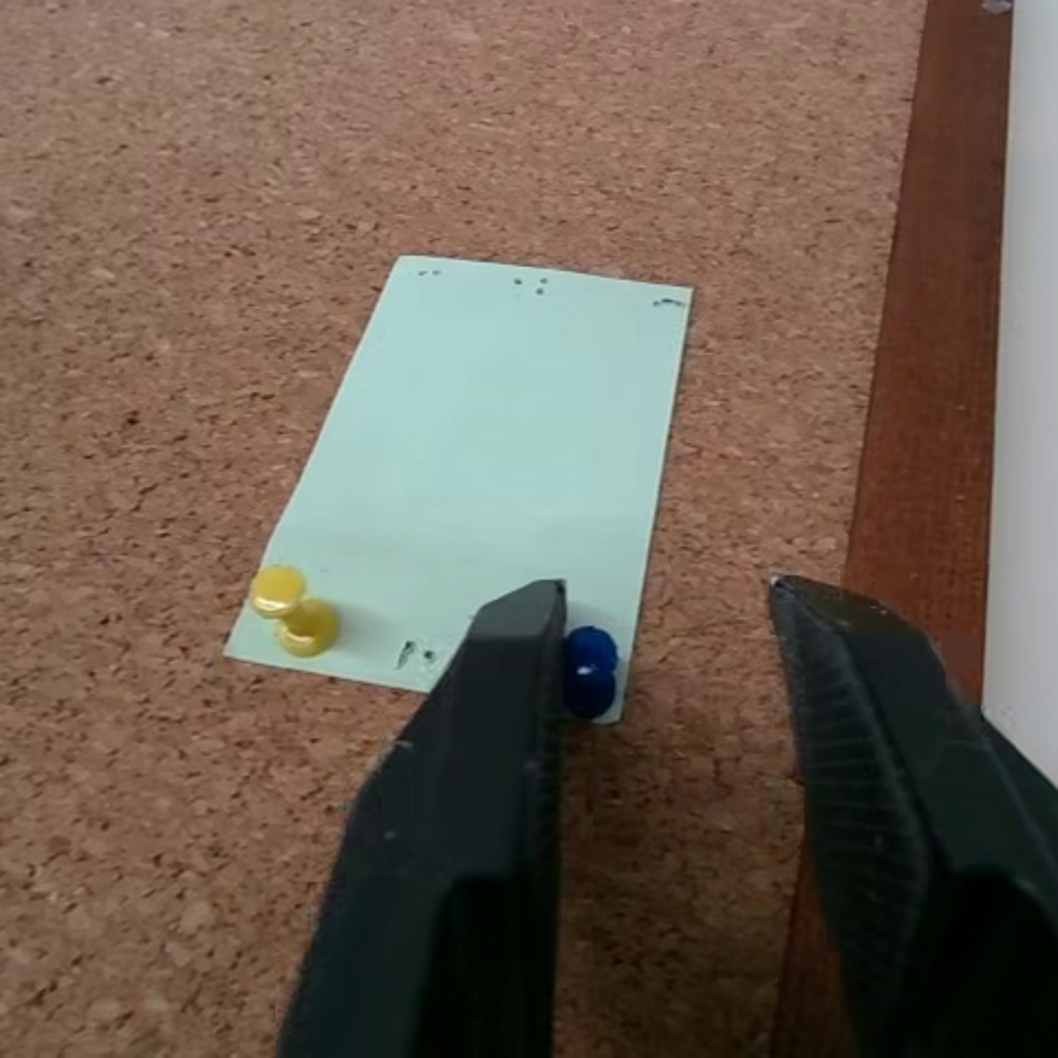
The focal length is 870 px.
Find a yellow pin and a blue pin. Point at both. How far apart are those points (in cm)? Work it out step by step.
Yellow pin: at (289, 611), depth ≈ 10.1 cm
Blue pin: at (589, 668), depth ≈ 10.2 cm
Difference in the image plane ≈ 3.6 cm
Depth difference = 10.2 - 10.1 = 0.1 cm
Total distance = √(difference in the image plane² + depth difference²) = √(3.6² + 0.1²) = 3.6 cm
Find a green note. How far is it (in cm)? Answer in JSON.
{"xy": [494, 472], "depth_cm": 12.5}
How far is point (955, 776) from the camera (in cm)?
6.4
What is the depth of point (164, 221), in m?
0.156
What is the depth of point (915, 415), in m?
0.128
